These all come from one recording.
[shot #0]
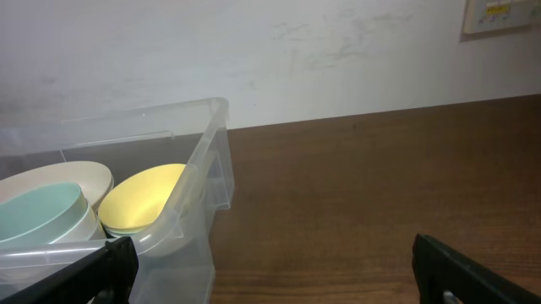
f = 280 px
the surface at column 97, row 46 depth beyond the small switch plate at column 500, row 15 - 4 inches
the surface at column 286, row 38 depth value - 21 inches
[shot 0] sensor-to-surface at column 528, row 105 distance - 21 inches
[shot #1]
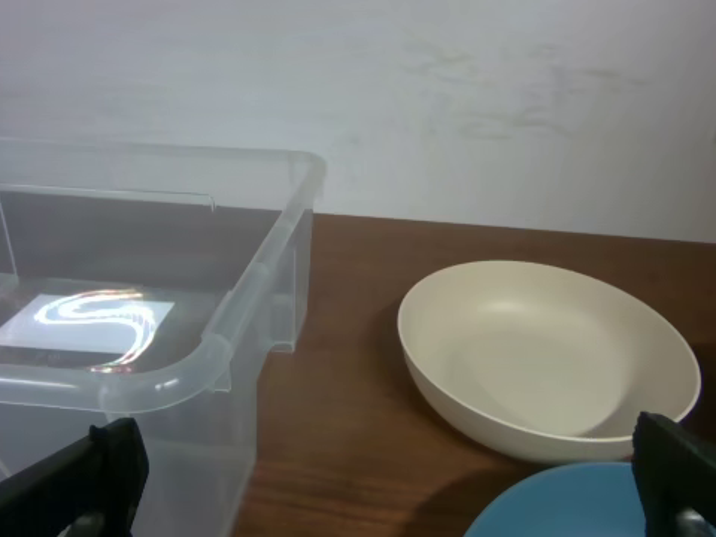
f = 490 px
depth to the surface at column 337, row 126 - 23 inches
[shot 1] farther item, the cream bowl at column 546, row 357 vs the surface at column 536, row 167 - the surface at column 536, row 167
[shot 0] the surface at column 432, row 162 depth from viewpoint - 16 inches
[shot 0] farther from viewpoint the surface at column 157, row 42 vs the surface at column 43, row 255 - the surface at column 157, row 42
